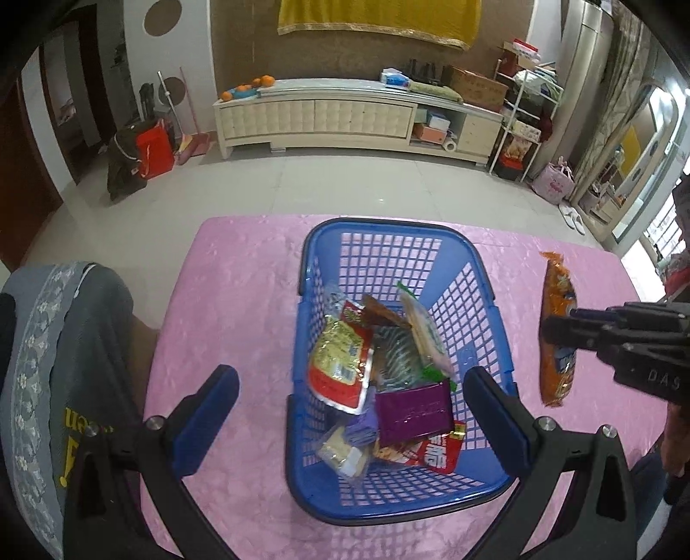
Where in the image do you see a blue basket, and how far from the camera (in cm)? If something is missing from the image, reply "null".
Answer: (483, 276), 23.7 centimeters
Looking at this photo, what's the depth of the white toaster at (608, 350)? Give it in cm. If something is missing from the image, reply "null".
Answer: null
